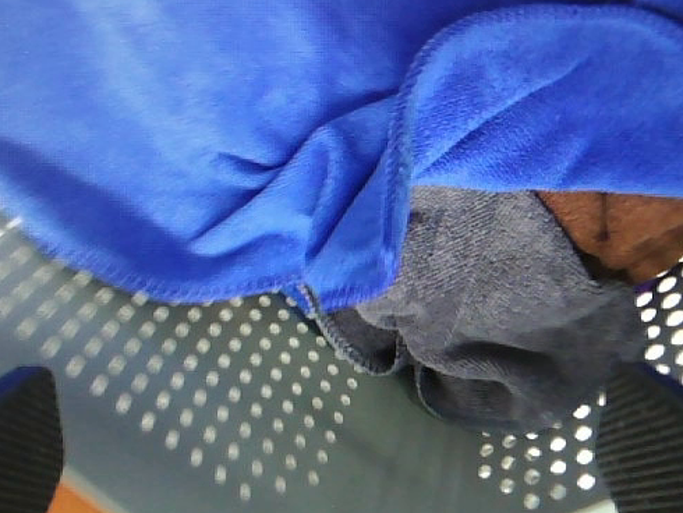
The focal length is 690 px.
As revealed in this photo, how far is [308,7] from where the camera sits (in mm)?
231

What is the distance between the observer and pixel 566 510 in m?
0.225

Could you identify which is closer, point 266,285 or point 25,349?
point 25,349

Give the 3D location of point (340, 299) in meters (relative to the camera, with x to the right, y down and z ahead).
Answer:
(0.000, 0.013, 0.205)

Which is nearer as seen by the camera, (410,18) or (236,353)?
(410,18)

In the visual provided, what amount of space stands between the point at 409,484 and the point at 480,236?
10.0cm

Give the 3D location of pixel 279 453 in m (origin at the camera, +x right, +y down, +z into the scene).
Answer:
(-0.023, 0.073, 0.257)

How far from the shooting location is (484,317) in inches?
10.19

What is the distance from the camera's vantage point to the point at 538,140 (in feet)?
0.782

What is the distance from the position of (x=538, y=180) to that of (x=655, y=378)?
14.0 cm

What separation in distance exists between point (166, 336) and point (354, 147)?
4.00 inches

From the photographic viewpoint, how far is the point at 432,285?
0.256 meters

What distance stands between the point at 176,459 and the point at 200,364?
4.0 centimetres

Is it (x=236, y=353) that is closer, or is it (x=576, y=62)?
(x=576, y=62)

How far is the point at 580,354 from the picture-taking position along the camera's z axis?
0.255 meters

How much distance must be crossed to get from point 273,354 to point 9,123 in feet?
0.442

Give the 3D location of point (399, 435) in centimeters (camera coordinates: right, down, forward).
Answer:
(2.4, 7.4, 28.9)

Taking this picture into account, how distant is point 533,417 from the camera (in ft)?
0.839

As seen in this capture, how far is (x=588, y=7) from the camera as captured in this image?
0.206 meters

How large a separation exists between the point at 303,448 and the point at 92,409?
0.080 metres

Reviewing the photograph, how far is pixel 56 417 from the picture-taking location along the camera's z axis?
0.391ft
